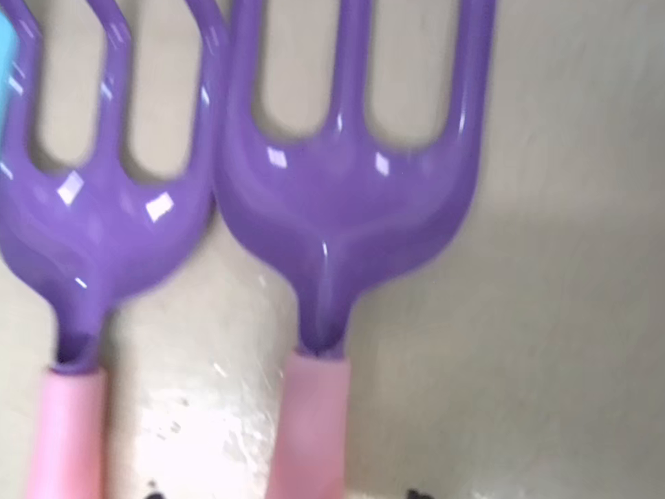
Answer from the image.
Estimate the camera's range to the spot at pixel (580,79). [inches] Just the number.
5.2
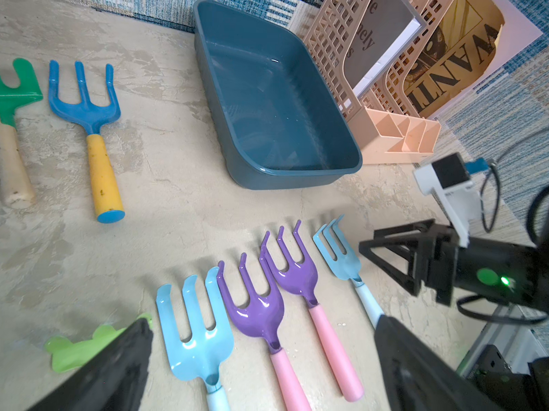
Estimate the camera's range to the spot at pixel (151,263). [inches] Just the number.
9.7
